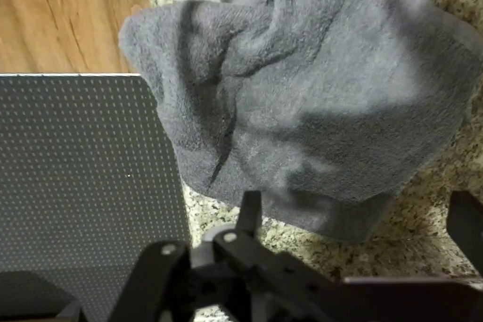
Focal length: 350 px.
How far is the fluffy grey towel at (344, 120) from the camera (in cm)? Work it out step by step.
Real size: about 31.4 cm
Edge pixels: (161, 120), (461, 120)
Size in the image = 461 - 161 = 300 px
Distance = focal length * real size / size in the image = 350 * 31.4 / 300 = 36.6 cm
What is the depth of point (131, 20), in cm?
28.5
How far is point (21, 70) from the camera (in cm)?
113.8
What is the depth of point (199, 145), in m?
0.331
